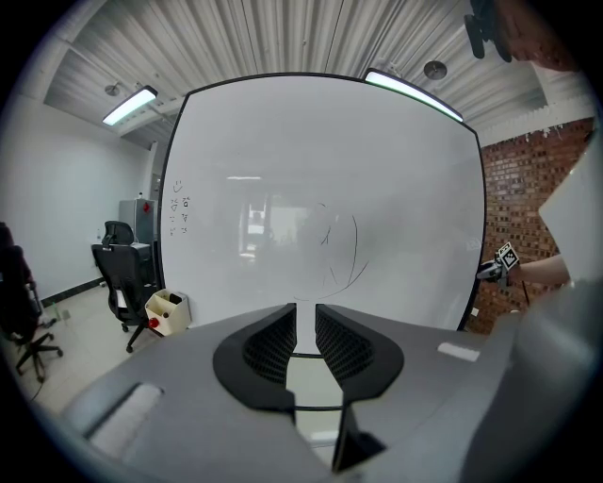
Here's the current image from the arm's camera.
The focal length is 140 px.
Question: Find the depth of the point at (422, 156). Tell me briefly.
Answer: 37.2 cm.

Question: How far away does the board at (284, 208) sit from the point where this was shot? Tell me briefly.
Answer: It's roughly 39.5 cm from the lens.

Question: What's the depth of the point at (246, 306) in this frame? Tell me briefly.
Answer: The depth is 42.3 cm.

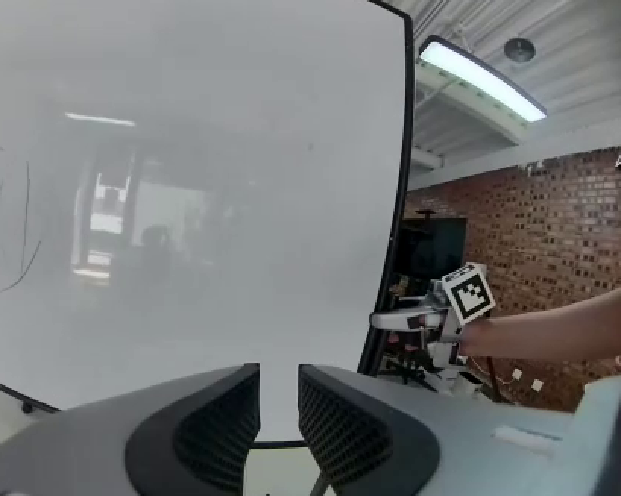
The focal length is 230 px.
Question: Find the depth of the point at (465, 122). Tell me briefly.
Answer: 227.1 cm.

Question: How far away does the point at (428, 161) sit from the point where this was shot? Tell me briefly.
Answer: It's roughly 331.9 cm from the lens.

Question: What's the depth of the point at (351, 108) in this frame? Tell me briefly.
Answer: The depth is 34.9 cm.

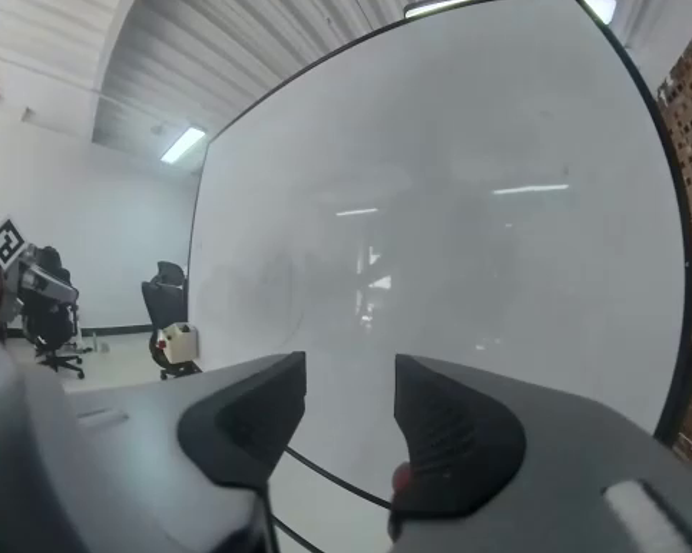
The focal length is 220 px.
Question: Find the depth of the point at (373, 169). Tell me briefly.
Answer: 27.8 cm.

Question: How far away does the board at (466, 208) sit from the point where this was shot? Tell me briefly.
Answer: It's roughly 21.3 cm from the lens.

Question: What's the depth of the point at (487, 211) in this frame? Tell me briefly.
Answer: The depth is 20.1 cm.

